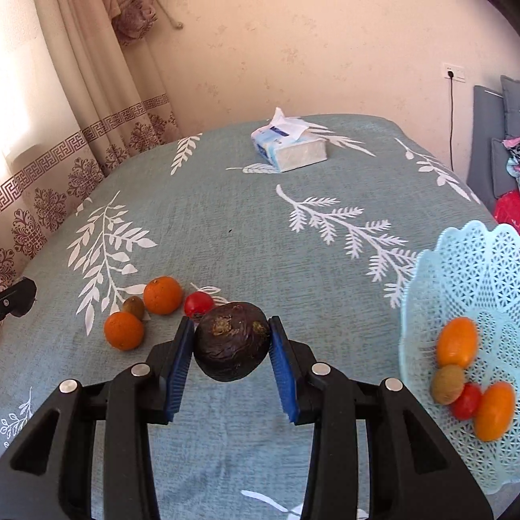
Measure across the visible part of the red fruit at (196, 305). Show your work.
Actual size ≈ 2.8 cm
Opposite edges: (185, 314), (209, 295)
Apparent size = √((209 - 185)² + (314 - 295)²) = 31 px
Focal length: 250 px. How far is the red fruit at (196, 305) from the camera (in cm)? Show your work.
Distance = focal length · actual size / apparent size = 250 · 2.8 / 31 = 22.6 cm
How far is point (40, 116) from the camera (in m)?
0.43
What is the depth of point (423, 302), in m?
0.14
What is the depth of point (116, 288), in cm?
28.9
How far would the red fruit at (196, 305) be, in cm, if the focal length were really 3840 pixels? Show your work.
Distance = focal length · actual size / apparent size = 3840 · 2.8 / 31 = 346.8 cm
